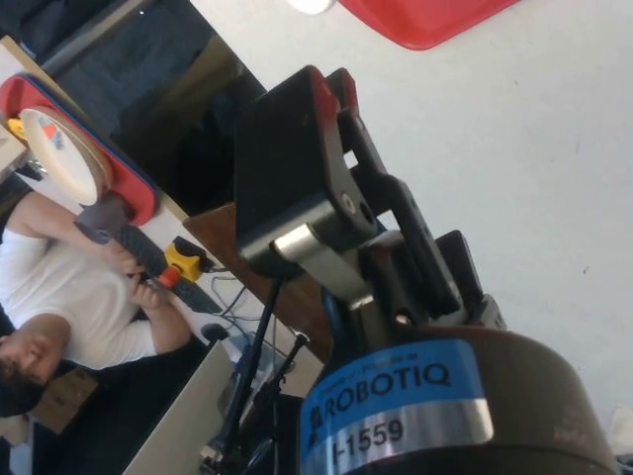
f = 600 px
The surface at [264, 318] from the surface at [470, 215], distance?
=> About 1.8 ft
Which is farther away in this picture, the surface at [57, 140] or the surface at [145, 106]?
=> The surface at [145, 106]
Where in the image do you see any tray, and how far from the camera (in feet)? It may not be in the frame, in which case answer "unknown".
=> [425, 15], 1.7 ft
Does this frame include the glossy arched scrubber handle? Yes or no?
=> No
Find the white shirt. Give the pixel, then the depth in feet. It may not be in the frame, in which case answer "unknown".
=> [69, 297], 6.0 ft
